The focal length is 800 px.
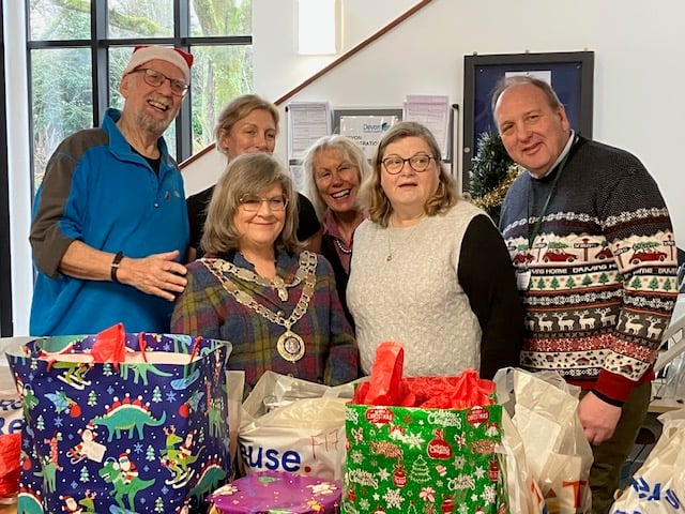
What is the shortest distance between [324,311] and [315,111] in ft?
7.25

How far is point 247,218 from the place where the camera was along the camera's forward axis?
167cm

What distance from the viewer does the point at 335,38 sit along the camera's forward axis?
433 centimetres

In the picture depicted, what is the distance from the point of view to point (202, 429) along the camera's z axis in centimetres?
115

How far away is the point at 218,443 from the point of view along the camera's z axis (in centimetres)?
121

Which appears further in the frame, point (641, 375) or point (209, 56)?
point (209, 56)

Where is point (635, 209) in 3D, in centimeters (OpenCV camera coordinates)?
(58, -9, 159)

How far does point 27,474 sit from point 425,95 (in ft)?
9.27

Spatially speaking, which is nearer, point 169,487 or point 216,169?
point 169,487

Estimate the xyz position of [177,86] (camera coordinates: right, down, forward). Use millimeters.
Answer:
(-430, -444, 2090)

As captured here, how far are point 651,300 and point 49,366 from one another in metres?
1.10

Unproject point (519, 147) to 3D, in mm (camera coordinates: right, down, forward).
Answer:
(389, -241, 1766)

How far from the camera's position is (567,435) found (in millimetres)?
1257

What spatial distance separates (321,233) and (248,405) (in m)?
0.91

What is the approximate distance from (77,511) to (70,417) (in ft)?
0.45

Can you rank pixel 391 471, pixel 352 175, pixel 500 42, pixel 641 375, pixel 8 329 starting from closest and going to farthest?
pixel 391 471 < pixel 641 375 < pixel 352 175 < pixel 500 42 < pixel 8 329

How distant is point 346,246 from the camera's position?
2209 millimetres

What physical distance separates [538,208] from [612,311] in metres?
0.27

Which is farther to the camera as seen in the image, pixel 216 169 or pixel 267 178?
pixel 216 169

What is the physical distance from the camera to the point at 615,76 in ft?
11.5

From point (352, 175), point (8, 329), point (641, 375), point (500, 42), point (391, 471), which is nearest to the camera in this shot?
point (391, 471)

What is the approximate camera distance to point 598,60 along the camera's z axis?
350cm

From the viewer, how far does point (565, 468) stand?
4.06ft
